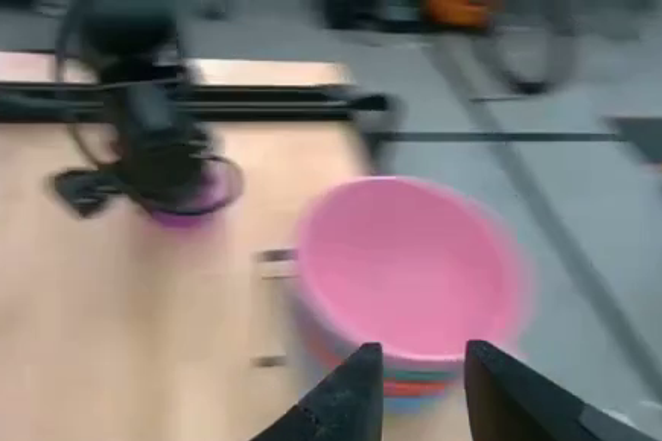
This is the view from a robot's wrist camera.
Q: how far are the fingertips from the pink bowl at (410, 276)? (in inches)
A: 10.1 inches
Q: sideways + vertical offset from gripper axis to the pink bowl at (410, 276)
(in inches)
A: right 0.6 inches and down 2.8 inches
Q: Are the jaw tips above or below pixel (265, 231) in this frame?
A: below
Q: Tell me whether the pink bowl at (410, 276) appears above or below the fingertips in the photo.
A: above
